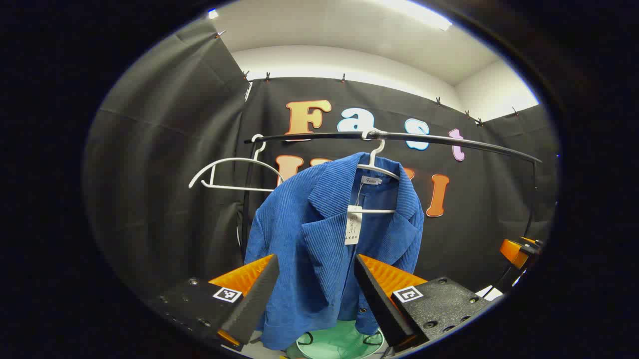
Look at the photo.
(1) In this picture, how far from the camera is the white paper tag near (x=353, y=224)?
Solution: 31.5 cm.
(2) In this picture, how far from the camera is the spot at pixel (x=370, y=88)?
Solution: 91.7 cm.
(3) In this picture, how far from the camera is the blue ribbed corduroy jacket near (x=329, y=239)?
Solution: 23.3 cm.
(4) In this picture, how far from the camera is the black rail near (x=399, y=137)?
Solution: 29.1 cm.
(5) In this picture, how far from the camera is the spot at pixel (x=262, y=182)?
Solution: 93.3 cm.
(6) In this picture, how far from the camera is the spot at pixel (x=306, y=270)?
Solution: 23.8 cm.
